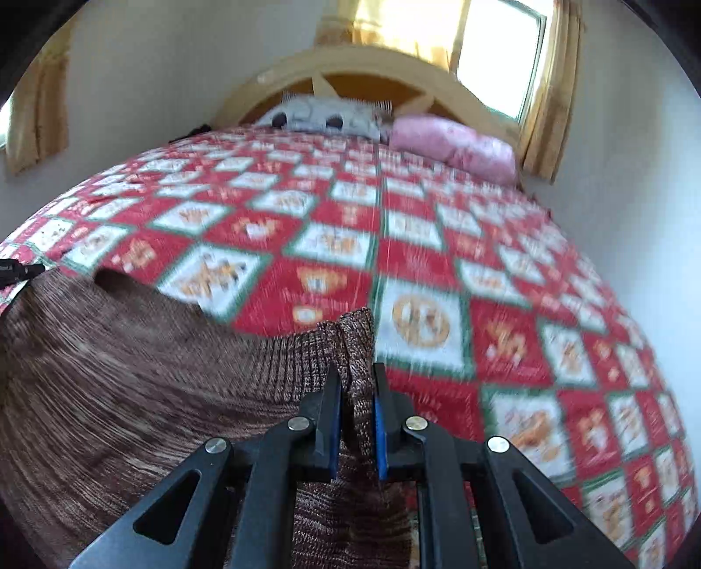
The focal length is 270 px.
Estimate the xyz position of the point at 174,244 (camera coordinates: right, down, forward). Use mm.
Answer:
(-184, -60, 230)

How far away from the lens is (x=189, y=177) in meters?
0.415

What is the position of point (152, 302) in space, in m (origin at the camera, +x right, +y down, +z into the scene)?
(-0.152, 0.001, 0.164)

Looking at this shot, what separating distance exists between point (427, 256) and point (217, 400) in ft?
0.862

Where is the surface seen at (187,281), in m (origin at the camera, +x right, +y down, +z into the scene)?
(-0.140, -0.017, 0.198)

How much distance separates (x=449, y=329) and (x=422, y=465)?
0.168 meters

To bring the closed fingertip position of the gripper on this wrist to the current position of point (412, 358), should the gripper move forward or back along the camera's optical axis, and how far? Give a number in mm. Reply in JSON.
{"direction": "forward", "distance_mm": 56}

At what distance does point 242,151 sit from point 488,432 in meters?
0.768

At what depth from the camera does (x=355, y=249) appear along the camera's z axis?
284mm

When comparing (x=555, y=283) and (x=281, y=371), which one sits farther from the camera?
(x=555, y=283)

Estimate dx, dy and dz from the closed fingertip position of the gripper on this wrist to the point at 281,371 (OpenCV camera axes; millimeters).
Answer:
(-41, 3, 16)

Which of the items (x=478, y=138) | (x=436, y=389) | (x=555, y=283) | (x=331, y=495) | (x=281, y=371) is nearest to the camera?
(x=331, y=495)

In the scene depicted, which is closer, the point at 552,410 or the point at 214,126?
the point at 552,410

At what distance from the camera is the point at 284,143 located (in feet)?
2.347

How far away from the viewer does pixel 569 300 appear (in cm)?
31.5

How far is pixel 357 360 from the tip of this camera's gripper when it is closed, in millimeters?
16

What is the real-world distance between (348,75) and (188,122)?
1.089 m

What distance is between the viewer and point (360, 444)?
9.7cm

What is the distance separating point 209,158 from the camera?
1.772 ft

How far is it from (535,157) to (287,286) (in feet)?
5.161

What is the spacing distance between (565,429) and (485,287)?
0.588 feet

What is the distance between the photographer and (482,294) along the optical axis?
0.266 metres

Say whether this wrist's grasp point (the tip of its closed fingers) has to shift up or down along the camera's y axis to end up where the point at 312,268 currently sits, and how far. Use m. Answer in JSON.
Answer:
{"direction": "up", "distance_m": 0.067}

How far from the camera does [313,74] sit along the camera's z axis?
1.051 meters

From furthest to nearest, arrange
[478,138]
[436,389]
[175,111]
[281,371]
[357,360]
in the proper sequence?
[175,111] → [478,138] → [436,389] → [281,371] → [357,360]

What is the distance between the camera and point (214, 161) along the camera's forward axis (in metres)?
0.513
